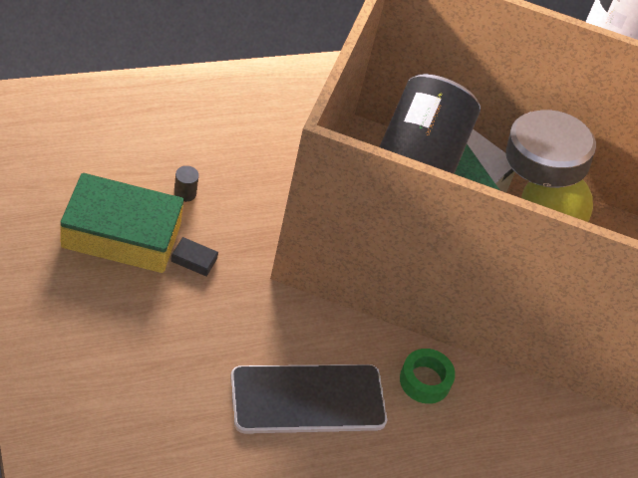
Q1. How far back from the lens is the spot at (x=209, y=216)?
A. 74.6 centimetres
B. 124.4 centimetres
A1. B. 124.4 centimetres

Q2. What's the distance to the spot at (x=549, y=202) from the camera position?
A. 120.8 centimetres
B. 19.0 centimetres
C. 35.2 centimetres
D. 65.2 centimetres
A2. A. 120.8 centimetres

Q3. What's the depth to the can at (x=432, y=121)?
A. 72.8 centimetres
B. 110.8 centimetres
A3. B. 110.8 centimetres

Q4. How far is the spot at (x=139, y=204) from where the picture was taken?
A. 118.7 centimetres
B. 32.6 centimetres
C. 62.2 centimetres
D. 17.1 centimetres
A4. A. 118.7 centimetres

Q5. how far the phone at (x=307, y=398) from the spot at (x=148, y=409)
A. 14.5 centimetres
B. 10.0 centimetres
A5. A. 14.5 centimetres

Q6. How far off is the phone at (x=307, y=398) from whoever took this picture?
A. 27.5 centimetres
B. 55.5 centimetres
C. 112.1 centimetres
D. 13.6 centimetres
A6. C. 112.1 centimetres

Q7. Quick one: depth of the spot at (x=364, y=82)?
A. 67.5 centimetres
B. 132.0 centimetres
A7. B. 132.0 centimetres

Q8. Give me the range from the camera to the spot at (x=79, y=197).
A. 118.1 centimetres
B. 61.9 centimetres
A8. A. 118.1 centimetres

